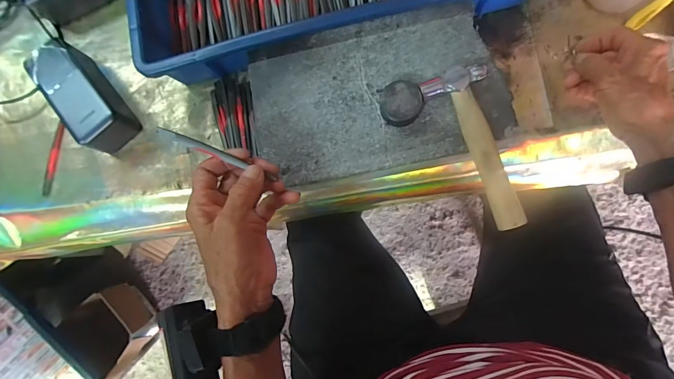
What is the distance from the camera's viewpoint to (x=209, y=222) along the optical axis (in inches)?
10.75

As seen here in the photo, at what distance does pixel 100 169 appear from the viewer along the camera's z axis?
0.44 m

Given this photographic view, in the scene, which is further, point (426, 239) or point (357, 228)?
point (426, 239)

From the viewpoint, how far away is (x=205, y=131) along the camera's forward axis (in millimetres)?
436

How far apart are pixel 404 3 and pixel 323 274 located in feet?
1.06

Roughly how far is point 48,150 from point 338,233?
37.7 centimetres

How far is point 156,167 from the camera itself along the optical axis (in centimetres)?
43.8

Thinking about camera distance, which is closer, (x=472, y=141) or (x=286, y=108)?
(x=472, y=141)

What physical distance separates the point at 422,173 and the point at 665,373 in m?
0.30

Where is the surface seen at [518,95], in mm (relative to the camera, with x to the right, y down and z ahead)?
(195, -101, 402)

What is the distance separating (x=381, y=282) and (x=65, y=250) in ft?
1.35

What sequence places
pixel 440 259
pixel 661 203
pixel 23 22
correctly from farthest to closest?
pixel 440 259, pixel 23 22, pixel 661 203

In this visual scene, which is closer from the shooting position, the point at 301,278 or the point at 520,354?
the point at 520,354

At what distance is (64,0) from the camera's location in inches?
17.67

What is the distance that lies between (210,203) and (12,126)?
1.163ft

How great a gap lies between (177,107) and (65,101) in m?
0.11

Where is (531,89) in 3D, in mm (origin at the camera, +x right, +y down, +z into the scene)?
(208, -107, 399)

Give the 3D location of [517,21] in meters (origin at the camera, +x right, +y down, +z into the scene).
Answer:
(0.196, -0.183, 0.405)

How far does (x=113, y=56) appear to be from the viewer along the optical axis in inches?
18.27

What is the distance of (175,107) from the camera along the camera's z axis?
444 millimetres

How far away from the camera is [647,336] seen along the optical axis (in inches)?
14.69

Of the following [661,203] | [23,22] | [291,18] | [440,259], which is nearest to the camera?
[661,203]

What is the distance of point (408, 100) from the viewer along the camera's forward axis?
1.104 feet
